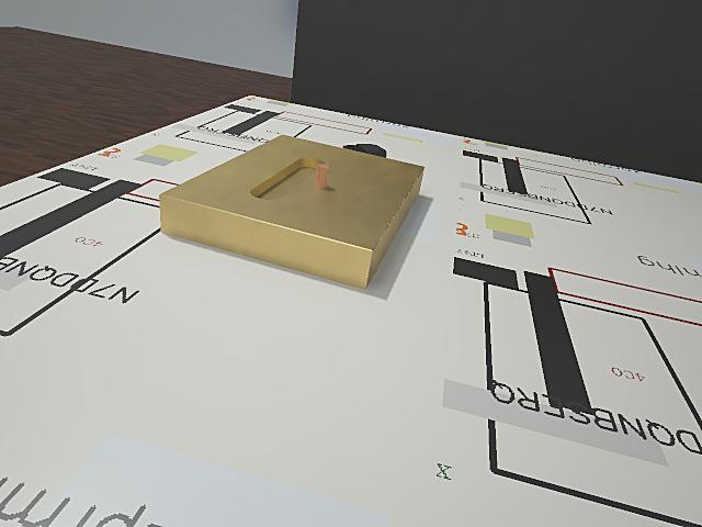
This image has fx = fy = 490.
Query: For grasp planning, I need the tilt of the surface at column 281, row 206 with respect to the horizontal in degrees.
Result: 0
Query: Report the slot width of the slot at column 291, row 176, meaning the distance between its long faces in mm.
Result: 19
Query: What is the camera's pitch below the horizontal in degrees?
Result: 28
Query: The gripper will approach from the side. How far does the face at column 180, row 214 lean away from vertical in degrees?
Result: 0
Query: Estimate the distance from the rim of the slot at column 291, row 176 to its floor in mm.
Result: 7
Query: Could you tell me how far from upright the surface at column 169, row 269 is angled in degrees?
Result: 90
